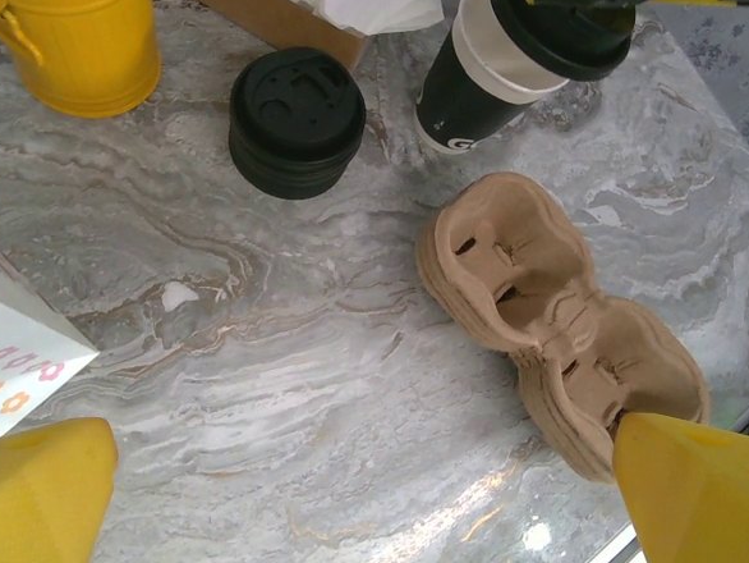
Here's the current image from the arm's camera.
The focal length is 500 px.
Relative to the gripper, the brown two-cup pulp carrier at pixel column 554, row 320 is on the right.
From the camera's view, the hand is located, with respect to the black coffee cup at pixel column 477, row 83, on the left.
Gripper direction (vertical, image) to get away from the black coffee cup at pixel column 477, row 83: down.
